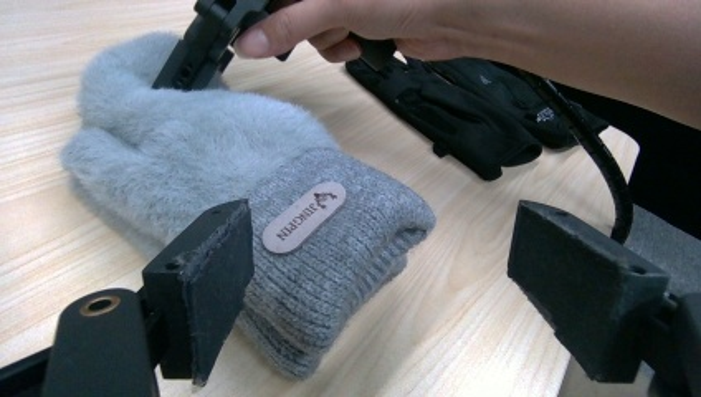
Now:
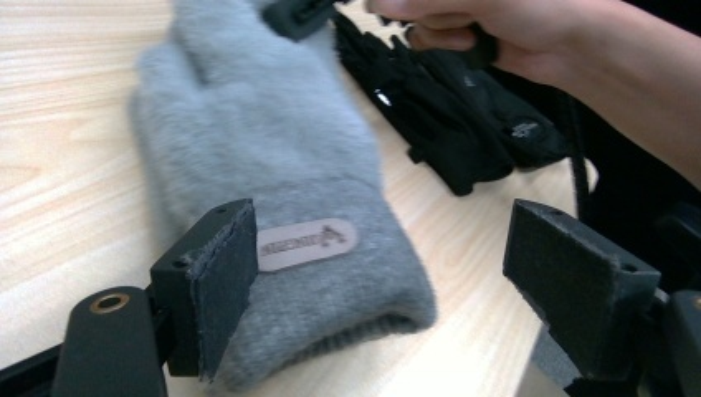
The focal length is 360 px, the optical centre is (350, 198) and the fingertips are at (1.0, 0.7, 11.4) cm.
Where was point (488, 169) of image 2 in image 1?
[514, 152]
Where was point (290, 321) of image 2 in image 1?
[335, 271]
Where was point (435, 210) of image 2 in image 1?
[465, 196]
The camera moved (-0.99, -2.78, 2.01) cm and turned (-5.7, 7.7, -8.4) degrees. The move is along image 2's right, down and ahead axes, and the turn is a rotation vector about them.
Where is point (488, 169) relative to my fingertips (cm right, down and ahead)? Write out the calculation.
In image 1: (514, 152)
Lens distortion: small
Corrected for the turn = (514, 152) rotated by (5.7, -7.7, 8.4) degrees = (468, 139)
Disparity in y = 139 − 169 = -30 px
Pixels from centre = 139 − 198 = -59 px
Depth = (focal length × move down − pixels from centre × move ahead) / disparity = (360 × (-2.78) − (-59) × 2.01) / (-30) = (-1000.8 − (-118.59)) / (-30) = -882.21 / (-30) = 29.4 cm
Right of the camera = (x − centre x) × depth / focal length = (488 − 350) × 29.4 / 360 = 11.3 cm
Down from the camera = (y − centre y) × depth / focal length = (169 − 198) × 29.4 / 360 = -2.4 cm
Offset = (right, down, depth) − fingertips = (11.3, -2.4, 29.4) − (1.0, 0.7, 11.4) = (10.3, -3.1, 18.0) cm
Would the fingertips close on that exact spot? no
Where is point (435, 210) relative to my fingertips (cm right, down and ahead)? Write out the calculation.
In image 1: (465, 196)
Lens distortion: small
Corrected for the turn = (465, 196) rotated by (5.7, -7.7, 8.4) degrees = (416, 174)
Disparity in y = 174 − 210 = -36 px
Pixels from centre = 174 − 198 = -24 px
Depth = (focal length × move down − pixels from centre × move ahead) / disparity = (360 × (-2.78) − (-24) × 2.01) / (-36) = (-1000.8 − (-48.24)) / (-36) = -952.56 / (-36) = 26.5 cm
Right of the camera = (x − centre x) × depth / focal length = (435 − 350) × 26.5 / 360 = 6.3 cm
Down from the camera = (y − centre y) × depth / focal length = (210 − 198) × 26.5 / 360 = 0.9 cm
Offset = (right, down, depth) − fingertips = (6.3, 0.9, 26.5) − (1.0, 0.7, 11.4) = (5.3, 0.2, 15.1) cm
Would the fingertips close on that exact spot? no
